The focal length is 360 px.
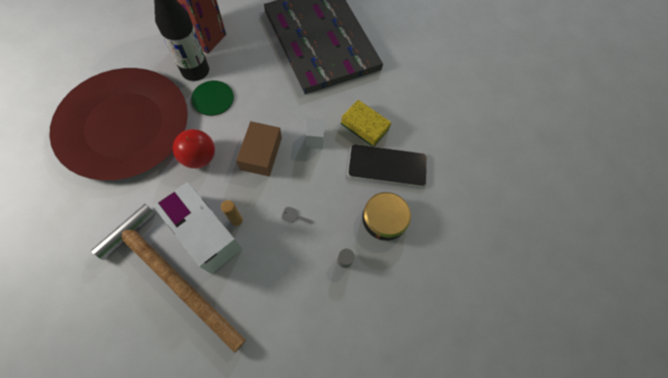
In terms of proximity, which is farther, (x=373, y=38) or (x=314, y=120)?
(x=373, y=38)

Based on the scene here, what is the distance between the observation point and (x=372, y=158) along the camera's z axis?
2.329 feet

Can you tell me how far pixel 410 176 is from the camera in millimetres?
701

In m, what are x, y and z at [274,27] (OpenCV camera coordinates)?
(-0.134, -0.364, 0.809)

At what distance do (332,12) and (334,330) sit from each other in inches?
26.91

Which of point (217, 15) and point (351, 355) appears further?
point (217, 15)

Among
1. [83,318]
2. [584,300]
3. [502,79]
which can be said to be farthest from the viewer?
[502,79]

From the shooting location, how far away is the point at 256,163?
655 mm

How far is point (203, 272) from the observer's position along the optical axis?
0.618 meters

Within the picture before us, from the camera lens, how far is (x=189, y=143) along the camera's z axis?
0.634 m

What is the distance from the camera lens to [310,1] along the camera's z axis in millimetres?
839

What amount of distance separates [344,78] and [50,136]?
582 millimetres

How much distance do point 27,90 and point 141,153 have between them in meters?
0.292

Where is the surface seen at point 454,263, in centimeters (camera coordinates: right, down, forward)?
(21.8, 13.4, 65.0)

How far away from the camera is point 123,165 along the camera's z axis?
0.671 meters

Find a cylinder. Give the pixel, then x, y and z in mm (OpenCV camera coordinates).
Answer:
[346, 257], at (21, 116, 608)

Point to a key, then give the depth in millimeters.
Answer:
(293, 215), 663 millimeters

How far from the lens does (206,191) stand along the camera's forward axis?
26.51 inches

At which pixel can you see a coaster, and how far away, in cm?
[212, 98], 74.6 cm

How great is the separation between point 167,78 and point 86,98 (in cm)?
16.1
